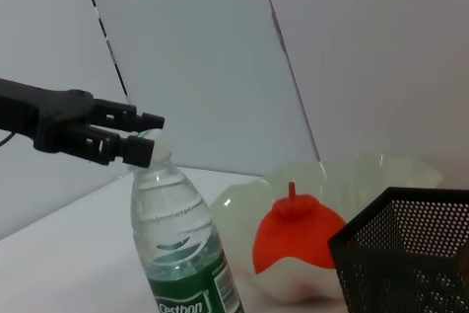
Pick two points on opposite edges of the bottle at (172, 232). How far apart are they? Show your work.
Real size ≈ 5.7 cm
Edge pixels: (136, 245), (211, 220)
Apparent size = √((211 − 136)² + (245 − 220)²) = 79 px
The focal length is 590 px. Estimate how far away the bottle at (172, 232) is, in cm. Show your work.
Depth = focal length × real size ÷ apparent size = 590 × 5.7 ÷ 79 = 42.6 cm
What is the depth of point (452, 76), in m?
0.509
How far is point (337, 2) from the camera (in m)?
0.578
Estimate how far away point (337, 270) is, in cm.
33.5
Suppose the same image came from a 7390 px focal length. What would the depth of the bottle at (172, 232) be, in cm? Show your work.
Depth = focal length × real size ÷ apparent size = 7390 × 5.7 ÷ 79 = 533.2 cm
